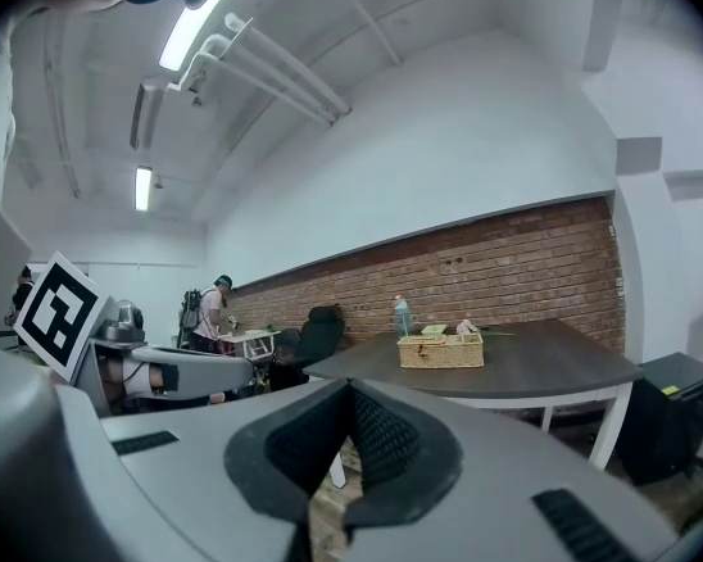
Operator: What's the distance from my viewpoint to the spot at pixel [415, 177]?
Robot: approximately 120.8 centimeters
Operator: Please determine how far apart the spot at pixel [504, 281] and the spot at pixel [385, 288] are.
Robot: approximately 83.5 centimeters
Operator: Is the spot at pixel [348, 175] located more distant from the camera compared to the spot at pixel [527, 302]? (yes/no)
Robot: yes
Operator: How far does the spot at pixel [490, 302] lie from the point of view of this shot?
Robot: approximately 105.4 centimeters
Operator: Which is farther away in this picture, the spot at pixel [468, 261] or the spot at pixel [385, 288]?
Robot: the spot at pixel [385, 288]
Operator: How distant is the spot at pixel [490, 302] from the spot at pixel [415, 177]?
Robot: approximately 96.1 centimeters
